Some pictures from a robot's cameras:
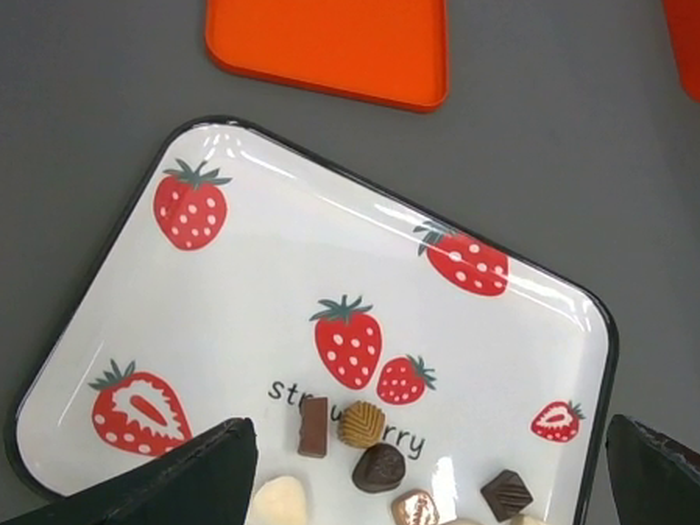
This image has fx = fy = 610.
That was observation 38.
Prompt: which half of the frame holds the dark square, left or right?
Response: right

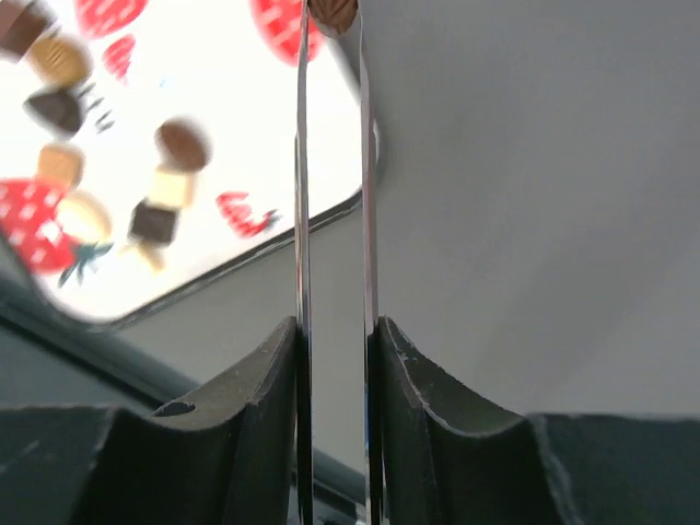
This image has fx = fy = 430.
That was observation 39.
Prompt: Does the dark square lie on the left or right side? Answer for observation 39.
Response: left

